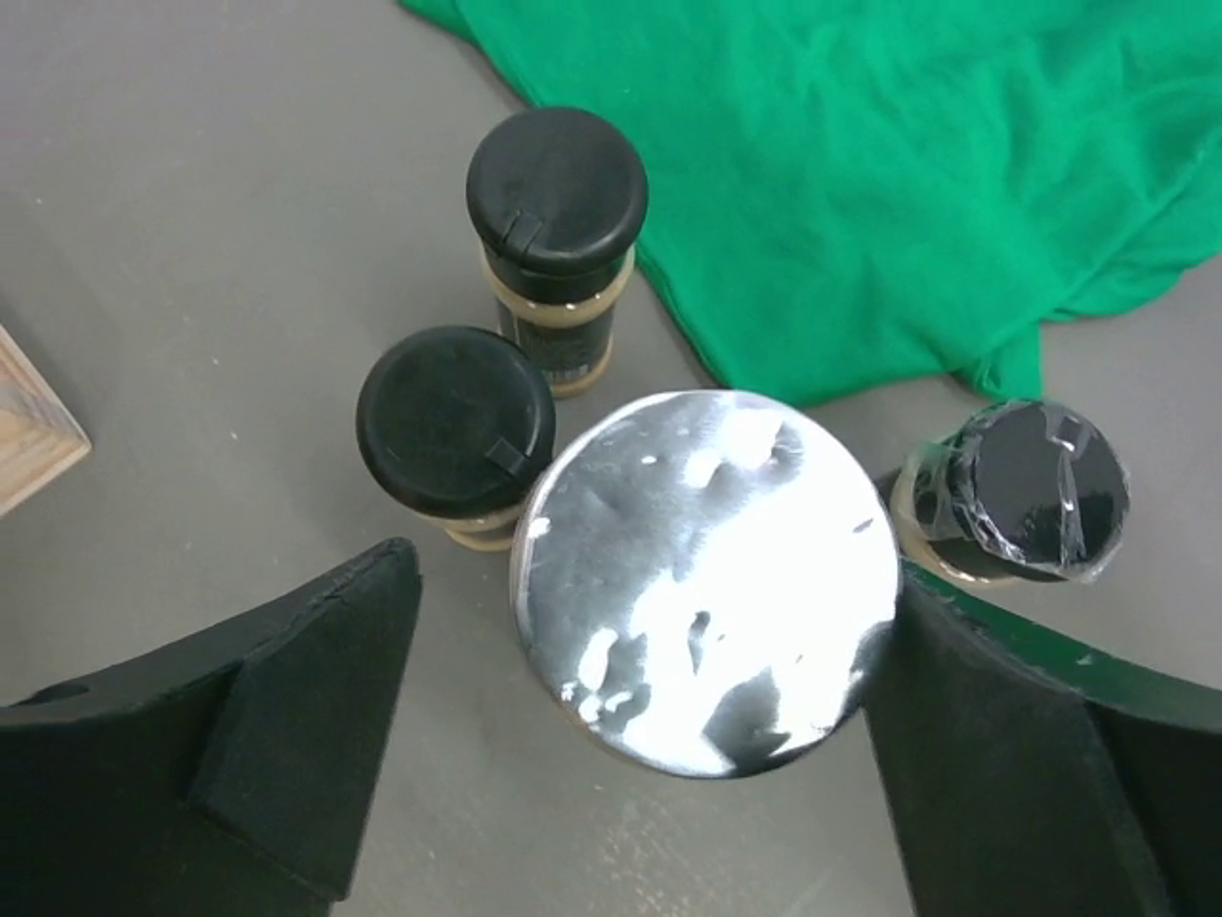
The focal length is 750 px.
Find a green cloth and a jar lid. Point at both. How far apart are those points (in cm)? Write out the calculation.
Green cloth: at (898, 182), depth ≈ 26.5 cm
Jar lid: at (455, 411), depth ≈ 15.1 cm
Difference in the image plane ≈ 16.0 cm
Depth difference = 26.5 - 15.1 = 11.4 cm
Total distance = sqrt(difference in the image plane^2 + depth difference^2) = sqrt(16.0^2 + 11.4^2) = 19.6 cm
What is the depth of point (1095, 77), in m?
0.284
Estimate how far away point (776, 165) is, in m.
0.263
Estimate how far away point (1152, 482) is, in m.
0.277
